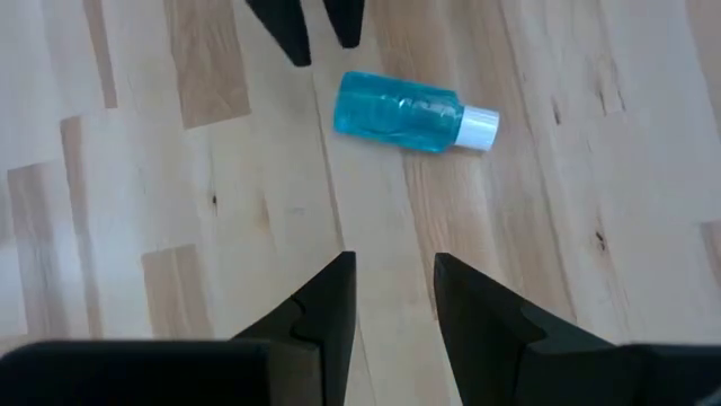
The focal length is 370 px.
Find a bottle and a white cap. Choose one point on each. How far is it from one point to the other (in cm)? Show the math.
Bottle: at (409, 114), depth ≈ 20.2 cm
White cap: at (479, 122), depth ≈ 19.6 cm
Gap across the image ≈ 3.7 cm
Depth gap = 20.2 − 19.6 = 0.6 cm
Straight-line distance = √(gap across the image² + depth gap²) = √(3.7² + 0.6²) = 3.7 cm
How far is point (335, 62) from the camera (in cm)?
22.8
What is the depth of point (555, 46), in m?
0.214
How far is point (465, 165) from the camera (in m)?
0.217
